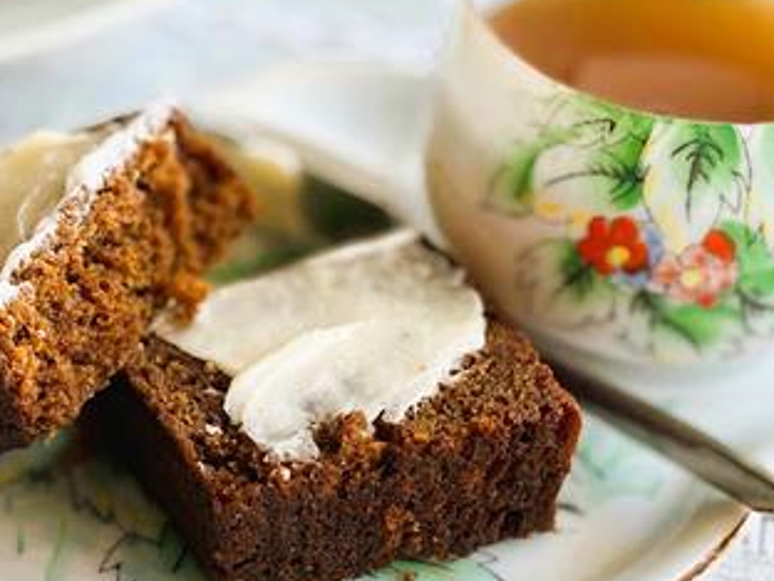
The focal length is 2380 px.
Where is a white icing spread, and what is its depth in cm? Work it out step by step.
Position in the image: (336, 338)
Edges: (177, 346), (480, 301)
Size in pixels = sqrt((480 - 177)^2 + (346 - 301)^2) = 306 px
Real size: about 4.9 cm
Distance from the camera = focal length * real size / size in pixels = 2380 * 4.9 / 306 = 38.1 cm
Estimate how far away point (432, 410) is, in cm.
36.7
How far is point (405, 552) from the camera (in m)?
0.37
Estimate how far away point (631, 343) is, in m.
0.40
